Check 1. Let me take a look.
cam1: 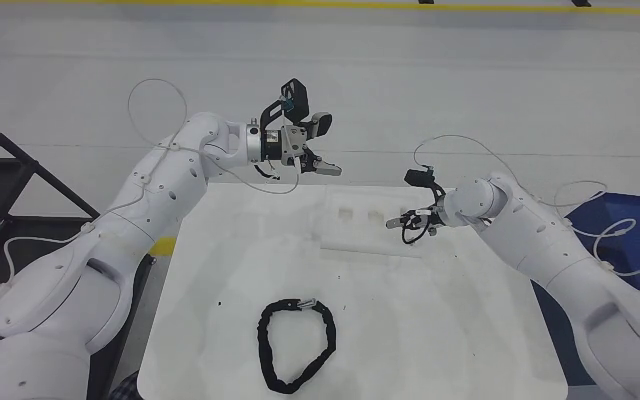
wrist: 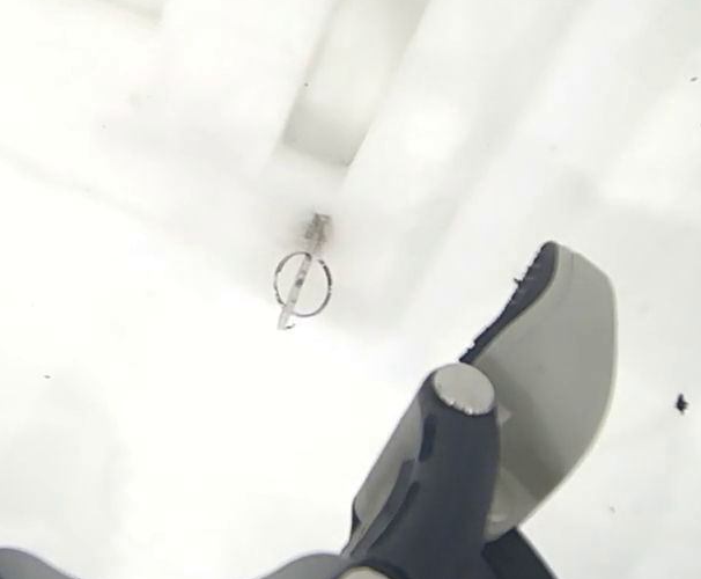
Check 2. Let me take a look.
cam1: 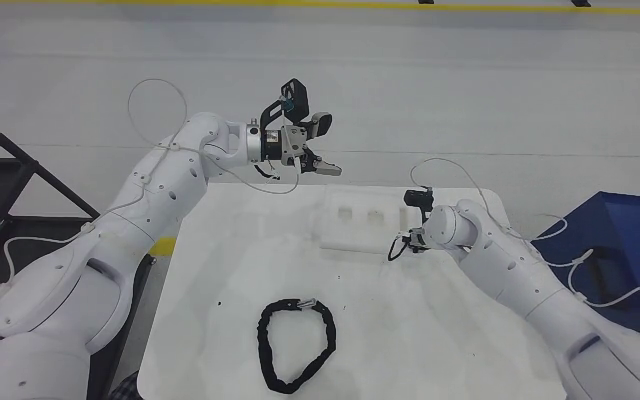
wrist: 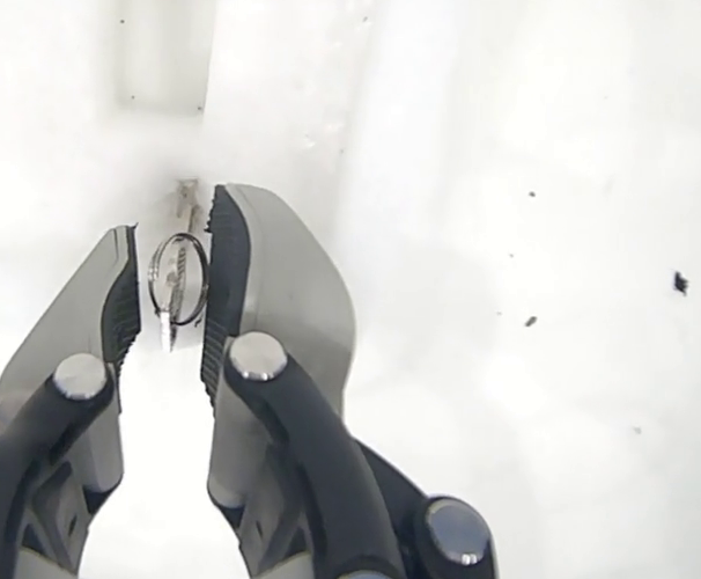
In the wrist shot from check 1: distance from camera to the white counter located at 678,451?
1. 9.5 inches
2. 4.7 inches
1. 9.5 inches
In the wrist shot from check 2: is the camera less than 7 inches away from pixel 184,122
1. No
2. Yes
2. Yes
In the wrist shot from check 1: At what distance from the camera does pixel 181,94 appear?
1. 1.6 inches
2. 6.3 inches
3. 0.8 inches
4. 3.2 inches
2. 6.3 inches
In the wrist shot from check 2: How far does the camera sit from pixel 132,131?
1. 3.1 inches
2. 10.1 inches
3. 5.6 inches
3. 5.6 inches
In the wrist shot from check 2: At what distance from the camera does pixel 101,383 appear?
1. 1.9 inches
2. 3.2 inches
2. 3.2 inches
